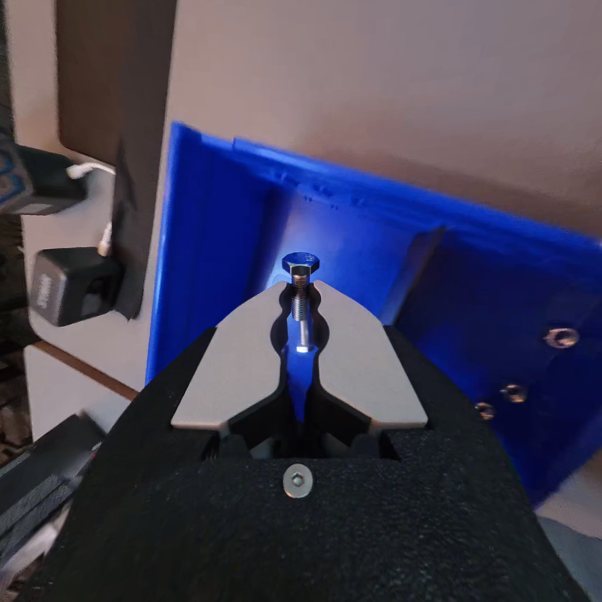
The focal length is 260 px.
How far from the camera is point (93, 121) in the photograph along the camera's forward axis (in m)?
0.26

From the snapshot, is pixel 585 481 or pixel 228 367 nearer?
pixel 228 367

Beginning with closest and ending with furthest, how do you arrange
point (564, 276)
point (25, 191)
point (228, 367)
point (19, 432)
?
point (228, 367), point (564, 276), point (25, 191), point (19, 432)

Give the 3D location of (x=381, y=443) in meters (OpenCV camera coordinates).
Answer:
(0.019, 0.034, 0.062)

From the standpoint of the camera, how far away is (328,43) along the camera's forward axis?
0.611 feet

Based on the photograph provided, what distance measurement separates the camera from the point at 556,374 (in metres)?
0.19

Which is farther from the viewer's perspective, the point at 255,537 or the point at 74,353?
the point at 74,353

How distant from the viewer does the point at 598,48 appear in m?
0.15

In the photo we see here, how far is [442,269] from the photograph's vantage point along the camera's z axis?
0.667ft

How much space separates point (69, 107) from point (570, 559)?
64.9 cm

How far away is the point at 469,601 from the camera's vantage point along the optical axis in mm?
37

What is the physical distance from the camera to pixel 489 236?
128mm

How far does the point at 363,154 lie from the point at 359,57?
0.202 feet

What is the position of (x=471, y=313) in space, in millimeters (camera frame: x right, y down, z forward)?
(135, 10, 206)

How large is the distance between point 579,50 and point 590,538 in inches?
14.79

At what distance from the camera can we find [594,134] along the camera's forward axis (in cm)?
16.1

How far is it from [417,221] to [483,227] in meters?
0.04

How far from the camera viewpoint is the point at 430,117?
0.596 feet

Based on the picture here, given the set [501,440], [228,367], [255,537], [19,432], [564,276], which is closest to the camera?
[255,537]

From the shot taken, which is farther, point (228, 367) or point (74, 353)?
point (74, 353)

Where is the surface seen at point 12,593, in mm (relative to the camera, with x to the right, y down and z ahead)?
(-3100, 3145, 2724)

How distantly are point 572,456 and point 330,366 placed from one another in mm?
205

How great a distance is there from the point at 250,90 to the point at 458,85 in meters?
0.15
